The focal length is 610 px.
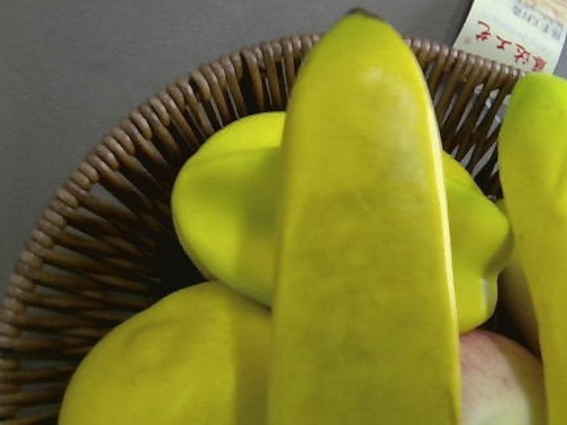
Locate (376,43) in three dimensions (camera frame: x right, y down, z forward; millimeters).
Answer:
(18, -33, 121)

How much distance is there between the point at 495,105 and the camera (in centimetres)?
20.5

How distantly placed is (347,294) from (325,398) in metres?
0.018

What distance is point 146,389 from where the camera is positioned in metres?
0.146

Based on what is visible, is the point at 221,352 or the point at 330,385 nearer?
the point at 330,385

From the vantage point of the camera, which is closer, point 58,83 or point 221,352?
point 221,352

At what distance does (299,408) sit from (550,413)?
0.078 meters

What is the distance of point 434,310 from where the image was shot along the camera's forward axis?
0.342 ft

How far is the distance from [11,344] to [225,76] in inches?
3.76

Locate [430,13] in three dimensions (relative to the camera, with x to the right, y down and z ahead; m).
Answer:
(0.059, -0.080, 0.247)

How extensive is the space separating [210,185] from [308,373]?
0.071m

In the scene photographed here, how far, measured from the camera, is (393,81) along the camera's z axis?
0.115m

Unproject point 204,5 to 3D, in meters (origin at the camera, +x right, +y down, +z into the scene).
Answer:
(-0.029, -0.076, 0.228)

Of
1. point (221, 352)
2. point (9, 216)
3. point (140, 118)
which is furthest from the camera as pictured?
point (9, 216)

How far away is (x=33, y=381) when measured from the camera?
16.7 centimetres

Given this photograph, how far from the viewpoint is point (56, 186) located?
210mm

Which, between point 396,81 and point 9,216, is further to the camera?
point 9,216

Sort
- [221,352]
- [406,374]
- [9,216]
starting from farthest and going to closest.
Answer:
[9,216] > [221,352] > [406,374]

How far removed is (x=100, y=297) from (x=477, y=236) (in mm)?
112

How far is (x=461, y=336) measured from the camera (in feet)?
0.570

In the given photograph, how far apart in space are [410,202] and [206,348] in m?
0.069

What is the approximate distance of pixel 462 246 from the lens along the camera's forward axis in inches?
6.66

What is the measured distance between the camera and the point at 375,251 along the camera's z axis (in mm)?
106
